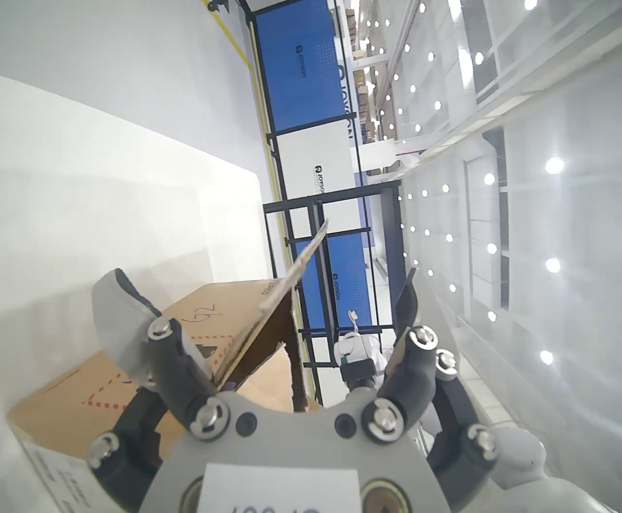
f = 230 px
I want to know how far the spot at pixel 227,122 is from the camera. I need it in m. Approximately 2.012 m.
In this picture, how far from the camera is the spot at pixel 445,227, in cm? The depth is 555.2 cm.
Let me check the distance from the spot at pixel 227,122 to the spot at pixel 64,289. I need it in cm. They're about 222.8 cm apart.
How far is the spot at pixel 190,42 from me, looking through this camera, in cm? Roughly 154.9 cm from the viewpoint.
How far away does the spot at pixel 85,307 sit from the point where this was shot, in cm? Somewhere near 22.3 cm.
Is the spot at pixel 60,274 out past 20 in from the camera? No
